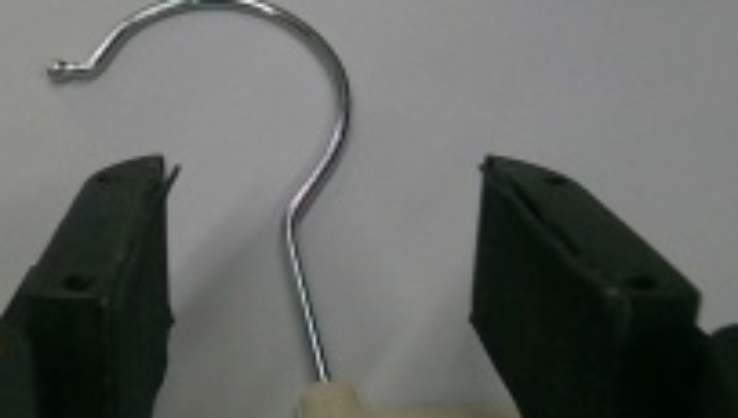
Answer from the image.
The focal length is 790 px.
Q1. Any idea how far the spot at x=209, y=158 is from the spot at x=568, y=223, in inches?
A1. 2.7

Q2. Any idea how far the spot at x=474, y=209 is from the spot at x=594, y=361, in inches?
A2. 2.5

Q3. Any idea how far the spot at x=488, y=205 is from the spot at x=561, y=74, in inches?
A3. 2.7

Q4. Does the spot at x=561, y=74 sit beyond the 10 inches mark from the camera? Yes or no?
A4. No.

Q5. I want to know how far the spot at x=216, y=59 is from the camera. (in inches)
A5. 5.6

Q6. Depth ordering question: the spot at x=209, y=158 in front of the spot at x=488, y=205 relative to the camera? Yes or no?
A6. No.

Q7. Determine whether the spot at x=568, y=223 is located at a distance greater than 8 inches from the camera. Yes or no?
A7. No.

